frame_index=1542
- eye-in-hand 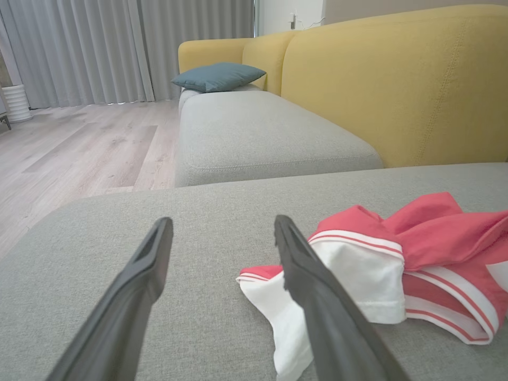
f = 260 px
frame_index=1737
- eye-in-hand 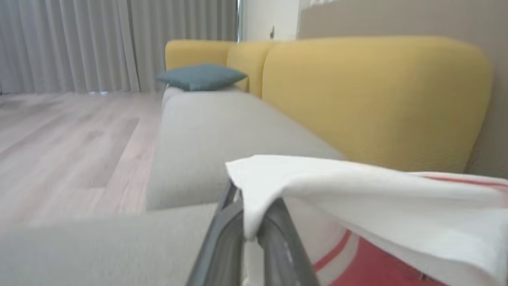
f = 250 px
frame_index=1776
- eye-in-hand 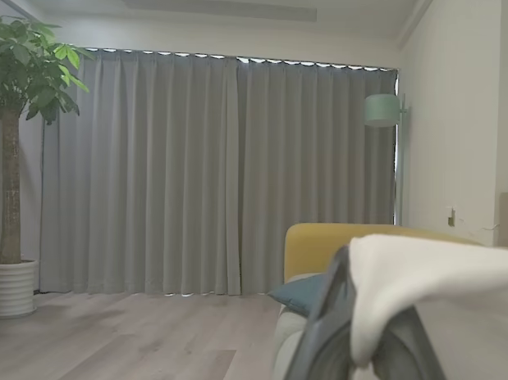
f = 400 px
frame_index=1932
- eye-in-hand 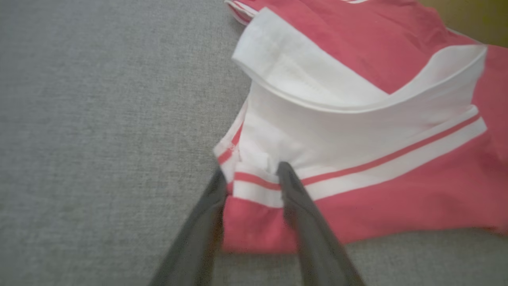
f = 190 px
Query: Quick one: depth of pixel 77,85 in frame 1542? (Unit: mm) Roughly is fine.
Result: Around 3193 millimetres.
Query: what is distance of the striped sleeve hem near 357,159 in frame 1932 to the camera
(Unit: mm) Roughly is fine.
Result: Estimated at 114 millimetres.
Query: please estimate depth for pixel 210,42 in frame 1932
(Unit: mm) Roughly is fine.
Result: Around 136 millimetres.
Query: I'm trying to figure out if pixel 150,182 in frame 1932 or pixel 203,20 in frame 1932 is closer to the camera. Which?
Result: Pixel 150,182 in frame 1932 is in front.
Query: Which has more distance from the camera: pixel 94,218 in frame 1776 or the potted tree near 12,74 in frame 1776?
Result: Pixel 94,218 in frame 1776.
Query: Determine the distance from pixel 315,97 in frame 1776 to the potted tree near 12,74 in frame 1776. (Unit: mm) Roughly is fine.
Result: About 2164 millimetres, straight-line.
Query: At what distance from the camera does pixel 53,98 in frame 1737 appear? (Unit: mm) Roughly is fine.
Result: Looks like 2891 millimetres.
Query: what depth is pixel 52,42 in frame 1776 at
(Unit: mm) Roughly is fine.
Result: About 3214 millimetres.
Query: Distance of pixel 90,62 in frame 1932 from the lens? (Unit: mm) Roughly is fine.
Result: 110 millimetres, roughly.
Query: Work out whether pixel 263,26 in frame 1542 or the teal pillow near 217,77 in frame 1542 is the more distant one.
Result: It's pixel 263,26 in frame 1542.
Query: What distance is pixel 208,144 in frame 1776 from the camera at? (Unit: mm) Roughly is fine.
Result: Around 3772 millimetres.
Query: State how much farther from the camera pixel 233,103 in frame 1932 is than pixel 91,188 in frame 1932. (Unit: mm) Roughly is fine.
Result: Roughly 34 millimetres farther from the camera.
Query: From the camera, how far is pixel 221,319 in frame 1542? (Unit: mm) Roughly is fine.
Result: 228 millimetres from the camera.
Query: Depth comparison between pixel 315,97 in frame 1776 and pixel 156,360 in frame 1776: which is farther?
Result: Pixel 315,97 in frame 1776 is further.
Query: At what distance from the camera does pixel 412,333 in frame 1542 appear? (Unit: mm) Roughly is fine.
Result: About 227 millimetres.
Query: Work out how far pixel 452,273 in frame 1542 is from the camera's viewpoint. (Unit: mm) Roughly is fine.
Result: The depth is 227 millimetres.
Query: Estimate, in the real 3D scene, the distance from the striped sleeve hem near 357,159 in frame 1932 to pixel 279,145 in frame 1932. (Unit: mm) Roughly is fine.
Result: About 48 millimetres.
